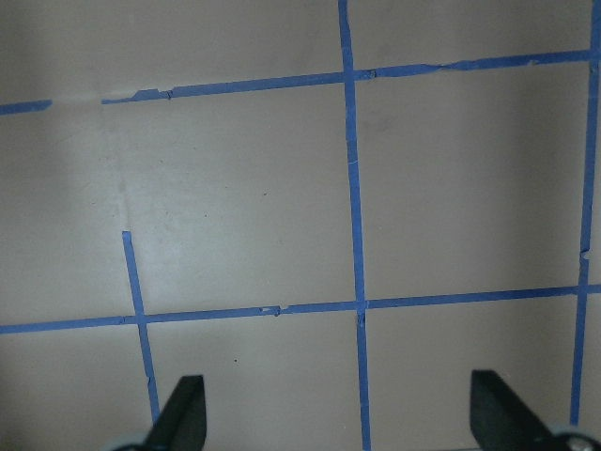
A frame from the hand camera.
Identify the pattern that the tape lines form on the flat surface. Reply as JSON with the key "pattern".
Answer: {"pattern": "grid"}
Give me the direct distance from the table at (338, 423) to the spot at pixel (27, 147).
Answer: 45.9 centimeters.
In this picture, how far from the camera is the spot at pixel (75, 243)?
Answer: 47.6 centimeters.
In this picture, how far from the camera is the spot at pixel (27, 147)?
Answer: 45.5 centimeters.
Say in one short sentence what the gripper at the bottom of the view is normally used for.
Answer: It is used for grasping and holding objects.
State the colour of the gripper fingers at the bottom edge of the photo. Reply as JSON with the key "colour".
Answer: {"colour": "black"}
